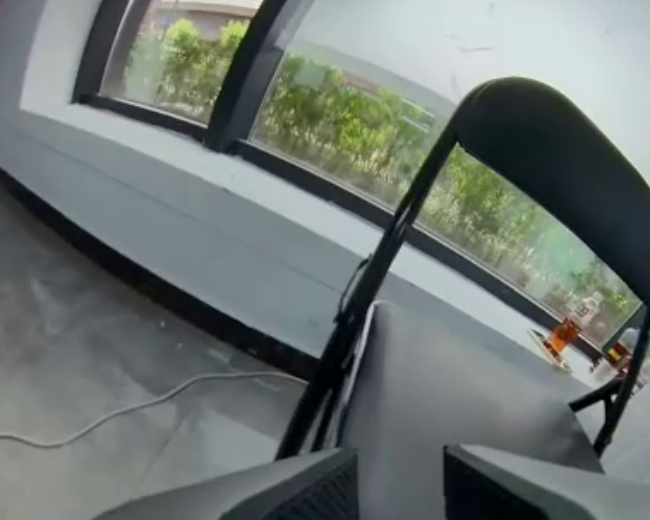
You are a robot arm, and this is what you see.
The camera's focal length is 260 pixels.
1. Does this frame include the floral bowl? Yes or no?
No
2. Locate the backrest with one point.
(x=566, y=172)
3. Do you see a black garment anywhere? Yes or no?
No
